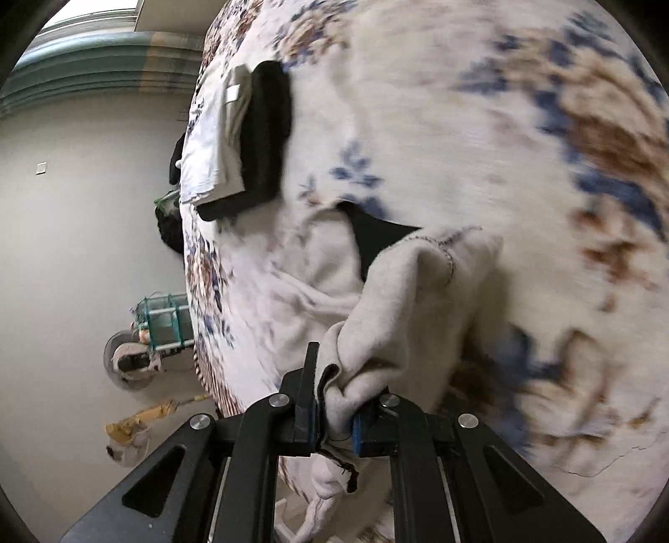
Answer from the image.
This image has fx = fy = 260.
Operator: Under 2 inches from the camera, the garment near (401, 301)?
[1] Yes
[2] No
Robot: [2] No
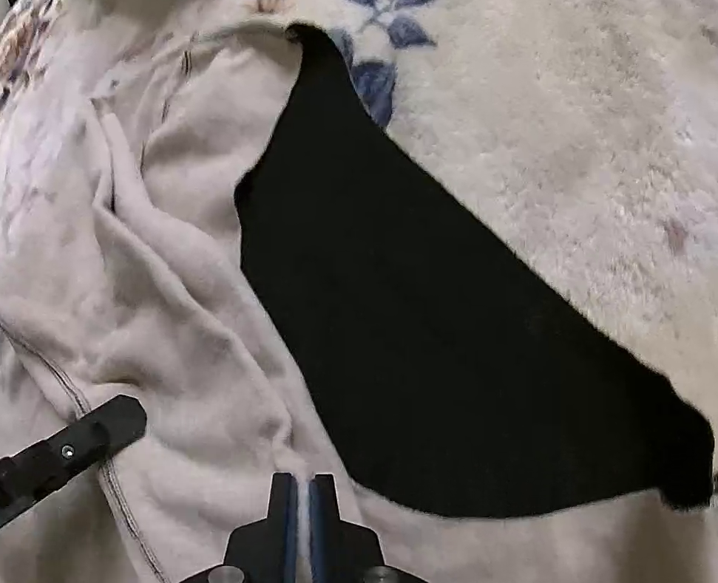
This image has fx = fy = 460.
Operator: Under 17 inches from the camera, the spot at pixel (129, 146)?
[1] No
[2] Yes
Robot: [2] Yes
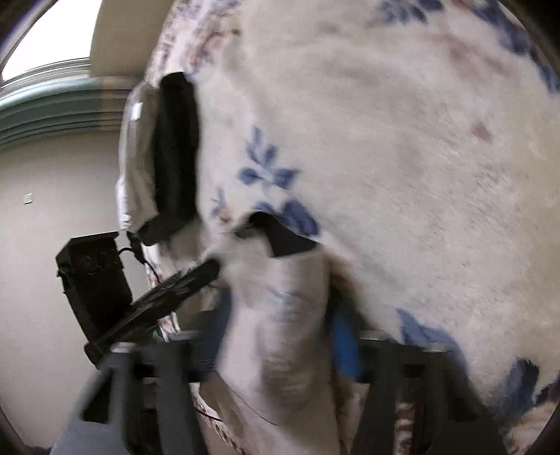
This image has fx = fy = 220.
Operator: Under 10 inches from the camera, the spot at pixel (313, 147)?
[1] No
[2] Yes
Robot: [2] Yes
